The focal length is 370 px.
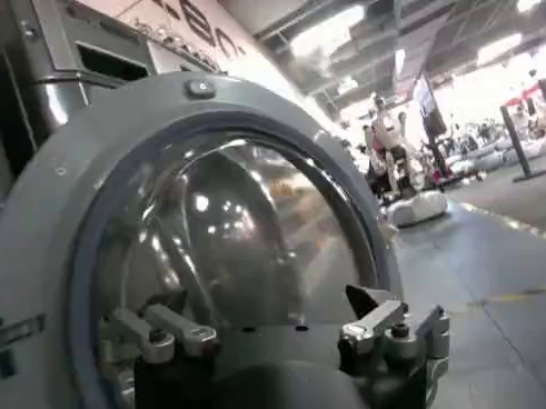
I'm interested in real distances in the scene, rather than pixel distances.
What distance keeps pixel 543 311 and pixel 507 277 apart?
1.505ft

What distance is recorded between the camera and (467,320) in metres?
1.440

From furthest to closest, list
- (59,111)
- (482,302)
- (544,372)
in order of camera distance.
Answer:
(482,302), (544,372), (59,111)

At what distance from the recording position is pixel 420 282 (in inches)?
84.01

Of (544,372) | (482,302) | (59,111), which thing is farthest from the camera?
(482,302)

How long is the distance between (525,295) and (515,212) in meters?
1.860

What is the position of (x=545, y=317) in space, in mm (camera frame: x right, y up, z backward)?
(902, -375, -1255)

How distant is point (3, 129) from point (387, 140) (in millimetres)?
4175

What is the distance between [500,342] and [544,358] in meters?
0.161

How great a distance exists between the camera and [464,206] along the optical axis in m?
4.390

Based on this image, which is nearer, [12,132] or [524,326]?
[12,132]

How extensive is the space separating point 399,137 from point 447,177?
280.3 cm

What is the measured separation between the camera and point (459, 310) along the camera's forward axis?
155.8 cm

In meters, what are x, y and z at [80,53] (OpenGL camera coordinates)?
(-0.253, 0.198, -0.468)

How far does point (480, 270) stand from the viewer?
1.955m

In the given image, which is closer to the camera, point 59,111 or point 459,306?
point 59,111

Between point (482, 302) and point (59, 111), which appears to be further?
point (482, 302)

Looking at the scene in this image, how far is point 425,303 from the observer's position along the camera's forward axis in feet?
5.816

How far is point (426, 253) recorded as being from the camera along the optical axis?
9.061ft

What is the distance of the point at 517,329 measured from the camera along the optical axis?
1243 mm

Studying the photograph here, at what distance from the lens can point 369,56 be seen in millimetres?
7060

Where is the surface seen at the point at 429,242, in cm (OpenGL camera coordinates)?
(129.6, -31.9, -310.9)

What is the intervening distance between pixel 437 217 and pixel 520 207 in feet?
3.689
